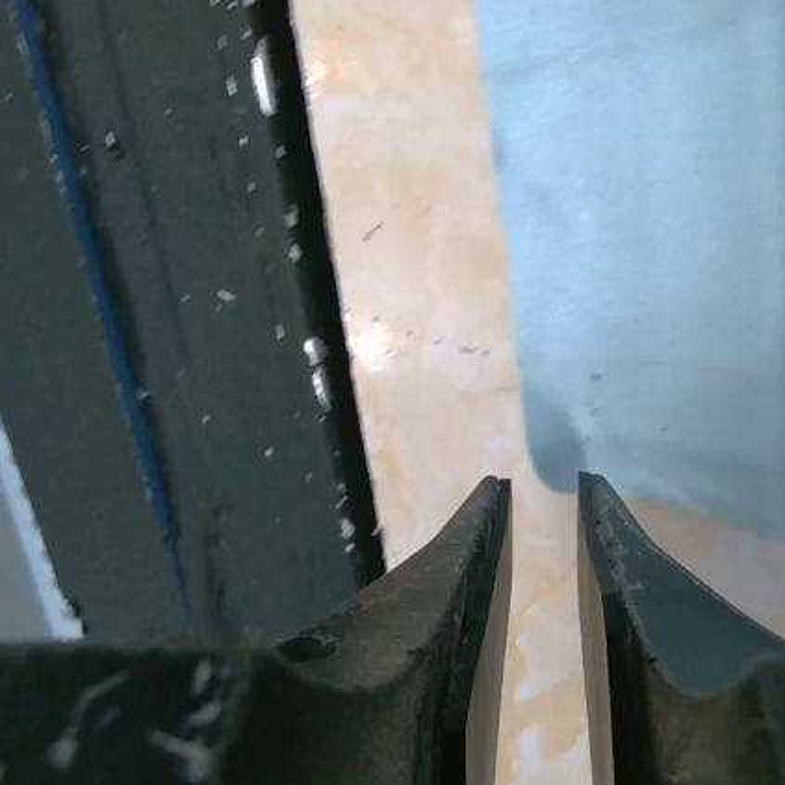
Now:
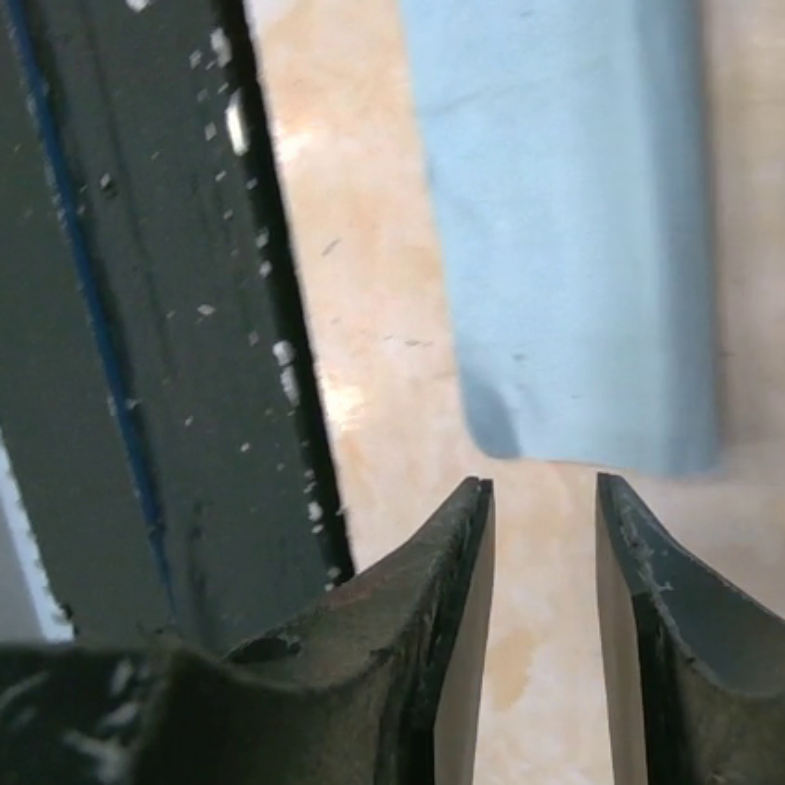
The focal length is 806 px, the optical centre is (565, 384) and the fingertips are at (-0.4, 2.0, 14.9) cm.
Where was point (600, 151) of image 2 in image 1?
[717, 134]
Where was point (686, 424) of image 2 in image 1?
out of view
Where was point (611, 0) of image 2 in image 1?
out of view
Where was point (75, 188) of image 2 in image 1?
[75, 146]
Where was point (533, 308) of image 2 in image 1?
[617, 322]
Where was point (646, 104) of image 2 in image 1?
[782, 78]
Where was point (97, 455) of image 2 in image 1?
[105, 447]
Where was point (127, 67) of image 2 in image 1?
[133, 5]
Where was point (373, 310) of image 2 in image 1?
[422, 309]
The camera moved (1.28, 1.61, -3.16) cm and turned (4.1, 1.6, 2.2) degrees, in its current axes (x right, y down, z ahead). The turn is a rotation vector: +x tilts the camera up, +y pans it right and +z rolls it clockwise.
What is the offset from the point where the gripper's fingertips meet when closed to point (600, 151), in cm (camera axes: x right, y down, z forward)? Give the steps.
Match in image 1: (717, 134)
Lens distortion: small
With the camera's turn undone = (717, 134) rotated by (-4.1, -1.6, -2.2) degrees = (683, 192)
Parallax in x = 683 - 600 = 83 px
Pixels from centre = 683 - 565 = 118 px
Depth = (focal length * move right - pixels from centre * move ahead) / parallax = (806 * 1.28 - 118 * (-3.16)) / 83 = (1031.68 - (-372.88)) / 83 = 1404.56 / 83 = 16.9 cm
Right of the camera = (x - centre x) * depth / focal length = (600 - 565) * 16.9 / 806 = 0.7 cm
Down from the camera = (y - centre y) * depth / focal length = (151 - 384) * 16.9 / 806 = -4.9 cm
From the fingertips = (right, down, depth) - fingertips = (0.7, -4.9, 16.9) - (-0.4, 2.0, 14.9) = (1.1, -6.9, 2.0) cm
Between the fingers? no
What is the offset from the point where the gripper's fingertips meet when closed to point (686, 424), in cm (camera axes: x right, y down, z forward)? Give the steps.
Match in image 1: out of view, so can't triangulate
Depth by eye: about 18.1 cm
Right of the camera = (x - centre x) * depth / focal length = (686 - 565) * 18.1 / 806 = 2.7 cm
Down from the camera = (y - centre y) * depth / focal length = (424 - 384) * 18.1 / 806 = 0.9 cm
From the fingertips = (right, down, depth) - fingertips = (2.7, 0.9, 18.1) - (-0.4, 2.0, 14.9) = (3.1, -1.1, 3.2) cm
Between the fingers? no
